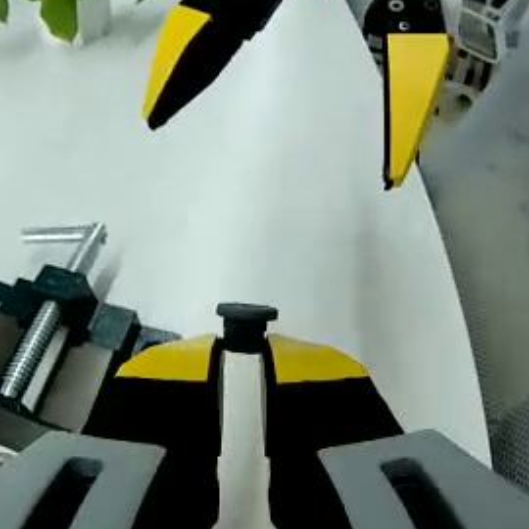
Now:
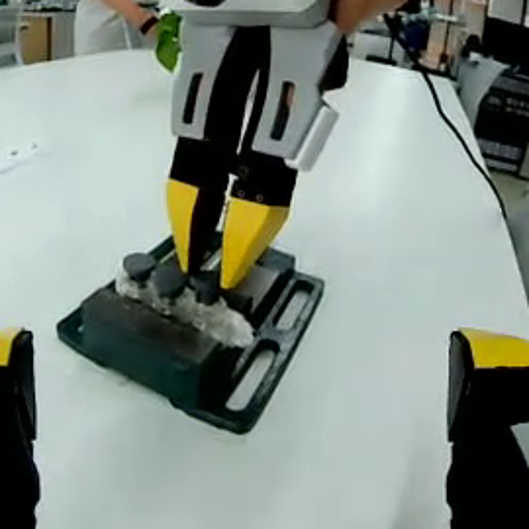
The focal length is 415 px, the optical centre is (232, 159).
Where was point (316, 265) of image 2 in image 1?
[171, 296]
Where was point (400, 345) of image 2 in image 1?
hidden
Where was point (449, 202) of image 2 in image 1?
[346, 151]
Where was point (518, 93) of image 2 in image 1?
out of view
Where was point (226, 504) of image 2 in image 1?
out of view
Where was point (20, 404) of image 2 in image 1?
on the gripper
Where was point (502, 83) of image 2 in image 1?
out of view
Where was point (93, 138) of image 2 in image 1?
out of view
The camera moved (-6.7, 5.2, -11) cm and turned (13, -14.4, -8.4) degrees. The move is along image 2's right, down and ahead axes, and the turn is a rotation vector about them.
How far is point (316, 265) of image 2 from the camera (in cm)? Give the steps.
In image 1: (171, 296)
Lens distortion: too large to triangulate
Depth ≈ 34.6 cm
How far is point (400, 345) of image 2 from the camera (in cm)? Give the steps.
In image 1: hidden, so can't triangulate
Depth ≈ 25.5 cm
